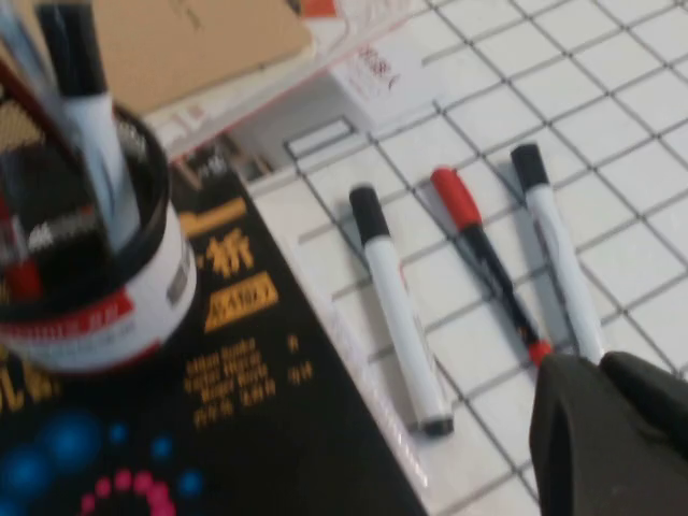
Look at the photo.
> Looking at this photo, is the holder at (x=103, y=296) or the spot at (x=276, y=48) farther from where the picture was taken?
the spot at (x=276, y=48)
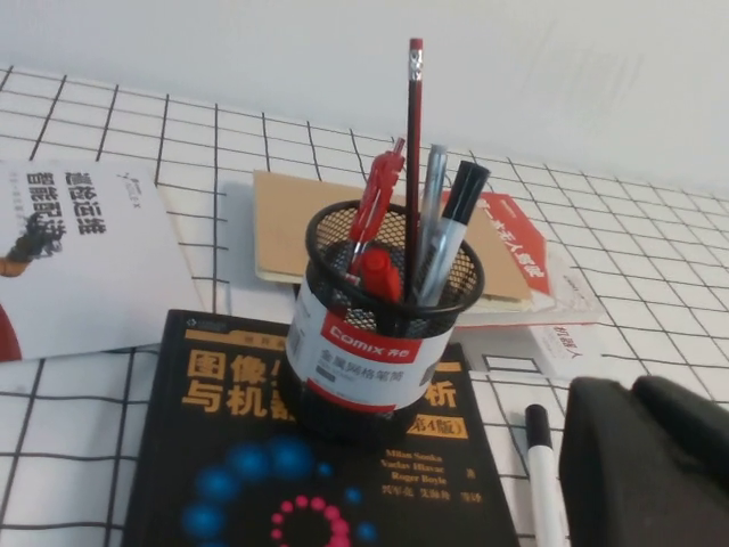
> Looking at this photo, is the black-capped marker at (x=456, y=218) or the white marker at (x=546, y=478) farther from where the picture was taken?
the white marker
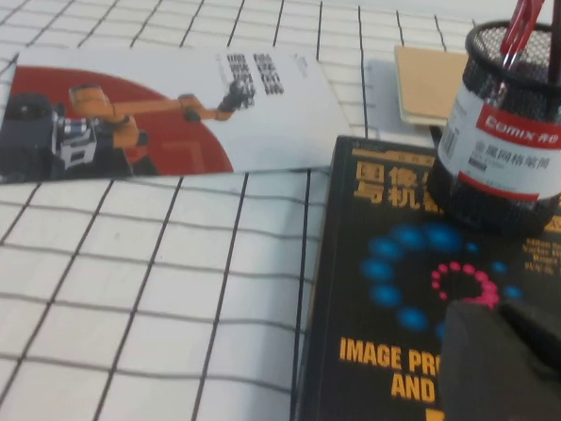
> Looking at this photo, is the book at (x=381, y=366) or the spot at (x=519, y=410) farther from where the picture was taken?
the book at (x=381, y=366)
